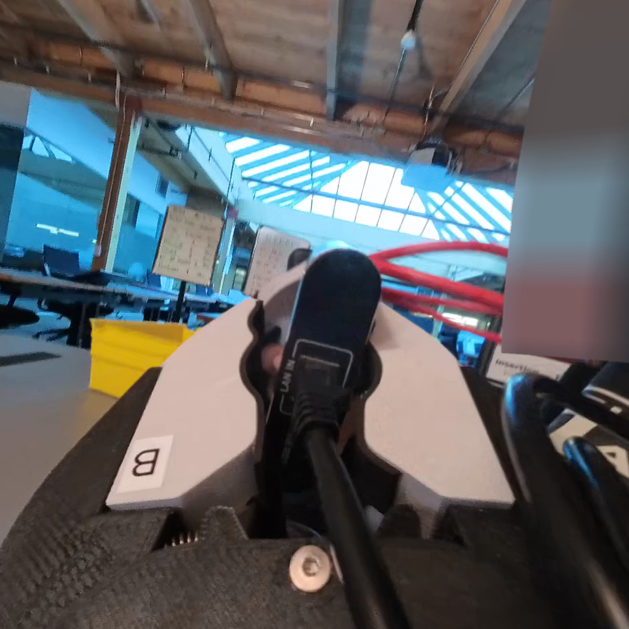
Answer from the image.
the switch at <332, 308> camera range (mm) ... 96
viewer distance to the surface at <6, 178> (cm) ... 456.5
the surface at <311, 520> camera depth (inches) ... 4.0
